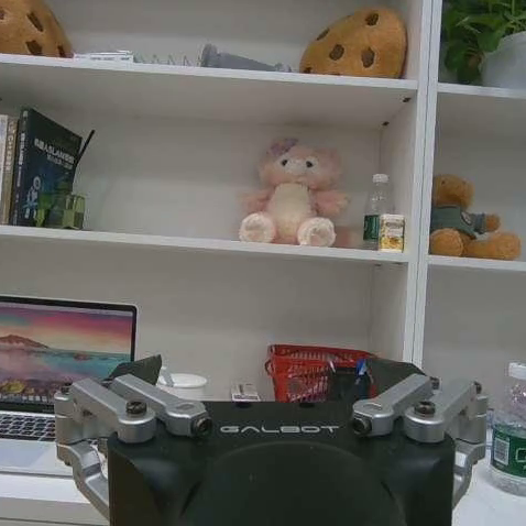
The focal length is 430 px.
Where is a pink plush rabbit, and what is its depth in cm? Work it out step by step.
Pixel: (291, 212)
Endpoints: (266, 189), (347, 203)
Span in the image = √((347 − 266)² + (203 − 189)²) = 82 px
True span ≈ 18.8 cm
Distance from the camera = focal length × true span / span in the image = 430 × 18.8 / 82 = 98.6 cm
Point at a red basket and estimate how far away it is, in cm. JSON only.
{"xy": [298, 369], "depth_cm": 89.4}
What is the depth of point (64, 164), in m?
1.048
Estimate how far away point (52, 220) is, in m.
0.970
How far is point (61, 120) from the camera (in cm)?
109.7
